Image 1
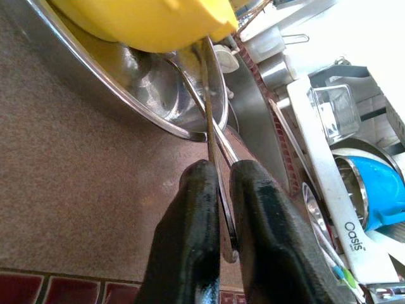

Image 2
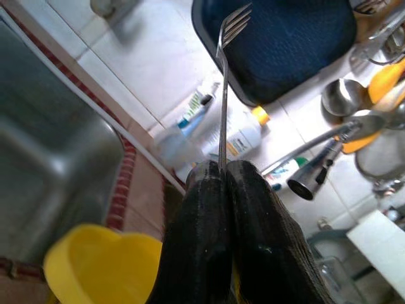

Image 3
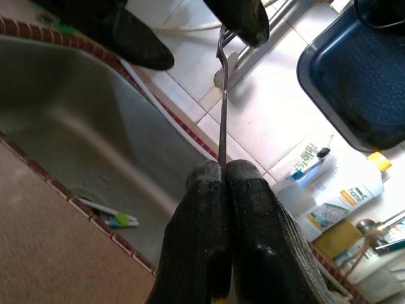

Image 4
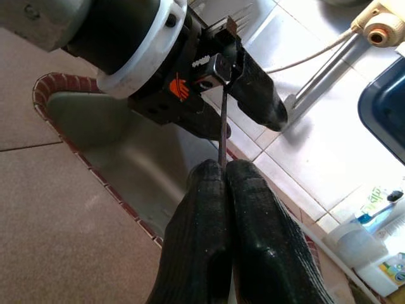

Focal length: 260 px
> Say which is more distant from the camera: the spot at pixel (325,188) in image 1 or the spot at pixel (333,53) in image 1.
The spot at pixel (333,53) in image 1
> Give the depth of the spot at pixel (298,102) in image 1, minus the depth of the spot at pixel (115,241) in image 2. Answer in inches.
17.0 in
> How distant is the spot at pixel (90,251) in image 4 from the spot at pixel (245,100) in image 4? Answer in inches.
5.3 in
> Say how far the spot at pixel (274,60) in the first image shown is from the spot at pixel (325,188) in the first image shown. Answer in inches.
12.7 in
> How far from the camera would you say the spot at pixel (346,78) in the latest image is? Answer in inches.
19.8 in
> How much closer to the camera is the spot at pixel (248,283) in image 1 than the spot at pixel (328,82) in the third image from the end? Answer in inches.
19.9 in
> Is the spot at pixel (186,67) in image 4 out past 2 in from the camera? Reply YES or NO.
YES
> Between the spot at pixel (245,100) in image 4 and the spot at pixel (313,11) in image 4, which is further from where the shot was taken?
The spot at pixel (313,11) in image 4
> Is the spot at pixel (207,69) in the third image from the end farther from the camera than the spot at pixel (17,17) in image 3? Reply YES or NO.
YES
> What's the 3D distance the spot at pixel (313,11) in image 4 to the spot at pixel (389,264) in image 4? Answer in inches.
19.7 in
